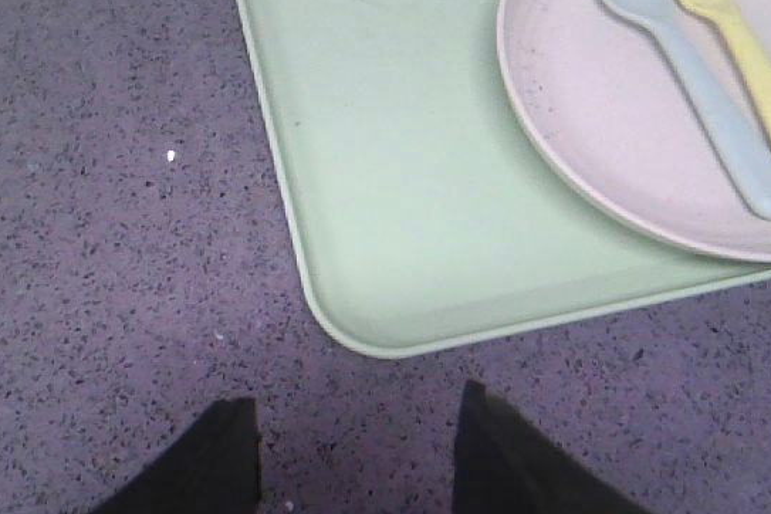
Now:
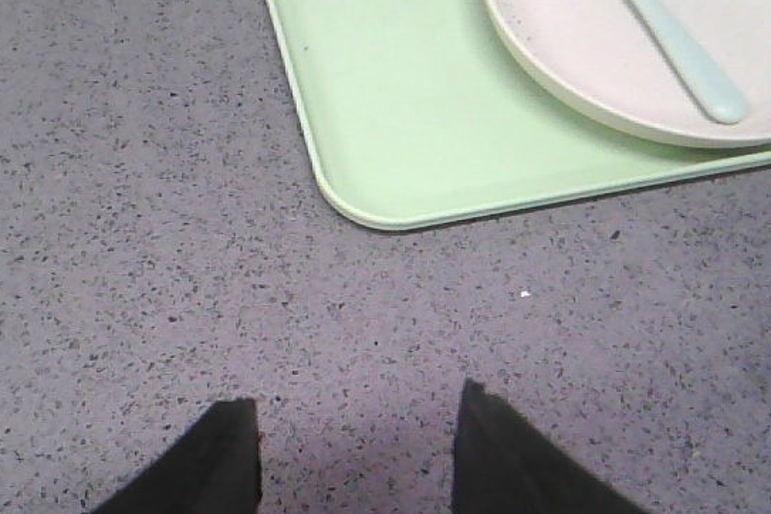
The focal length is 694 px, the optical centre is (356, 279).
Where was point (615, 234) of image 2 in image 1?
[638, 354]
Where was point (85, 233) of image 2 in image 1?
[52, 362]
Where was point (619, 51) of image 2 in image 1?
[651, 123]
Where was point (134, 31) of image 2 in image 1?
[105, 103]
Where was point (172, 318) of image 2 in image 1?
hidden
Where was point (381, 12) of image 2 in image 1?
[383, 72]
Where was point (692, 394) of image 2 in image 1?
out of view
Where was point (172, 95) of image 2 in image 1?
[148, 185]
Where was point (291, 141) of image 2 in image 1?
[281, 240]
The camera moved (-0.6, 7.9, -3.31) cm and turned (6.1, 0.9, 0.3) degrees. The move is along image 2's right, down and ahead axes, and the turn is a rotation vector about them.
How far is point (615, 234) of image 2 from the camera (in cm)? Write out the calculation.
In image 1: (638, 354)
Lens distortion: small
With the camera's turn undone = (638, 354) rotated by (-6.1, -0.9, -0.3) degrees = (631, 428)
Parallax in y = 428 - 234 = 194 px
Pixels from centre = 428 - 279 = 149 px
Depth = (focal length × move down - pixels from centre × move ahead) / parallax = (694 × 7.9 - 149 × (-3.31)) / 194 = (5482.6 - (-493.19)) / 194 = 5975.79 / 194 = 30.8 cm
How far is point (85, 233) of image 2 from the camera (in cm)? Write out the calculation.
In image 1: (52, 362)
Lens distortion: small
With the camera's turn undone = (52, 362) rotated by (-6.1, -0.9, -0.3) degrees = (34, 441)
Parallax in y = 441 - 233 = 208 px
Pixels from centre = 441 - 279 = 162 px
Depth = (focal length × move down - pixels from centre × move ahead) / parallax = (694 × 7.9 - 162 × (-3.31)) / 208 = (5482.6 - (-536.22)) / 208 = 6018.82 / 208 = 28.9 cm
